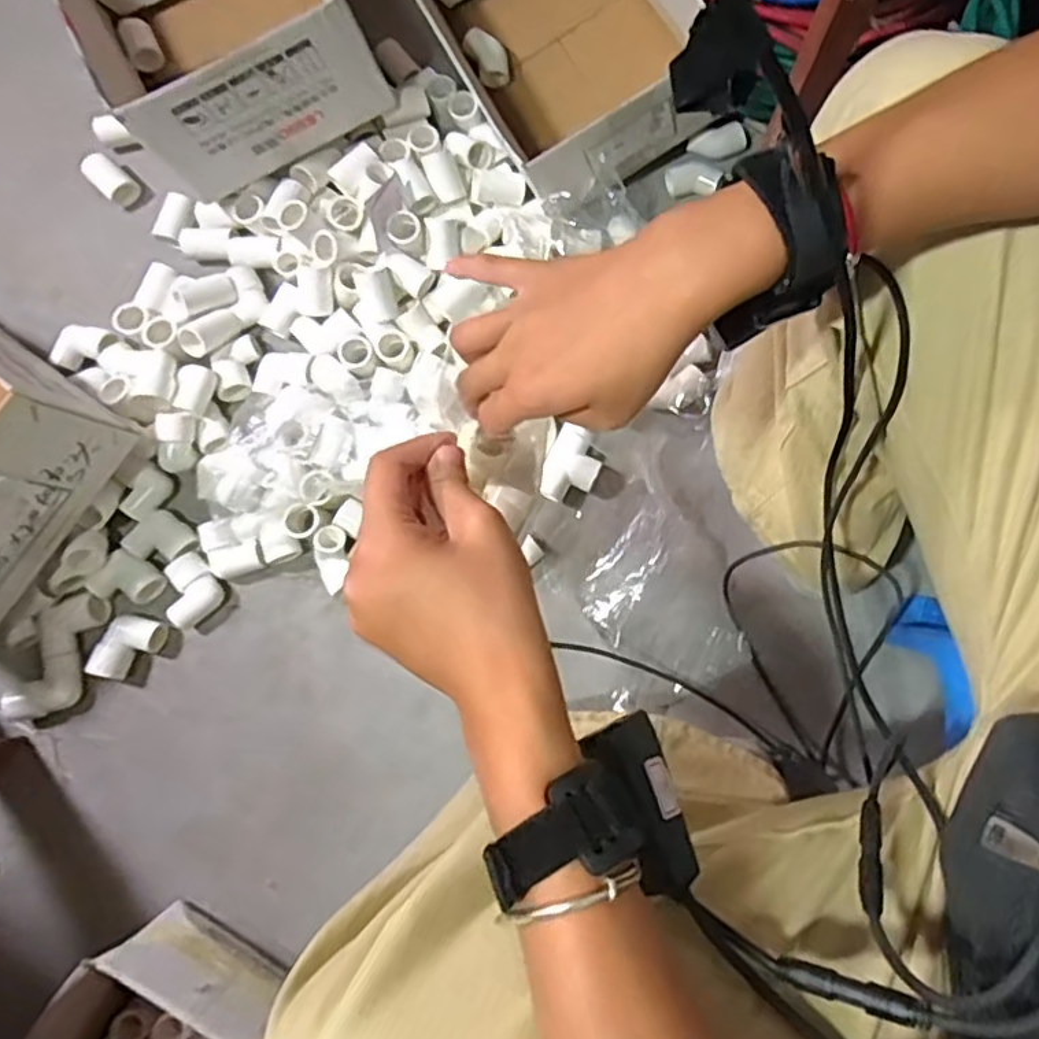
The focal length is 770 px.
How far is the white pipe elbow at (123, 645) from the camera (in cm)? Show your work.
Opposite edges: (150, 618), (105, 681)
True size ≈ 6.9 cm
Apparent size = sqrt((150 - 105)^2 + (681 - 618)^2) = 77 px
Distance = focal length * true size / apparent size = 770 * 6.9 / 77 = 69.0 cm
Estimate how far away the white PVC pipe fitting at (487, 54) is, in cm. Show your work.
Opposite edges: (470, 27), (506, 87)
True size ≈ 7.4 cm
Apparent size = sqrt((506 - 470)^2 + (87 - 27)^2) = 70 px
Distance = focal length * true size / apparent size = 770 * 7.4 / 70 = 81.4 cm
